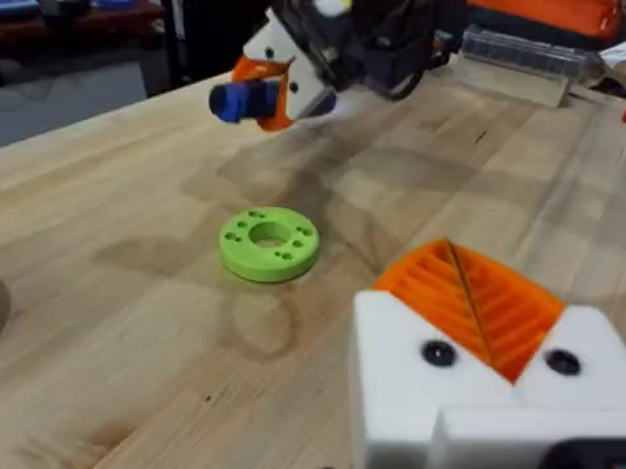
I need to know if the spot at pixel [192, 162] is closer than 880 millimetres to the camera. (yes/no)
yes
the camera and the spot at pixel [357, 198] more than 1000 millimetres apart? (yes/no)
no
Please verify whether the lens is less than 180 millimetres from the spot at pixel [601, 287]. (yes/no)
no
Between the spot at pixel [47, 86] and the spot at pixel [148, 214], what's closest to the camera?
the spot at pixel [148, 214]
What distance is the spot at pixel [417, 427] from the camera at?
94 millimetres
How far is the spot at pixel [357, 198] to the spot at pixel [148, 214]?
219 millimetres
